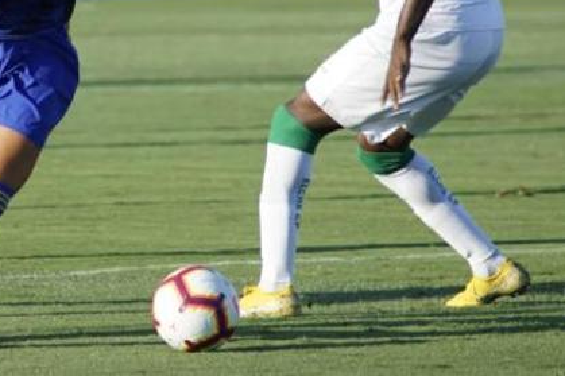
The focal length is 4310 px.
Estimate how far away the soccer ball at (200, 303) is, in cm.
1385.2
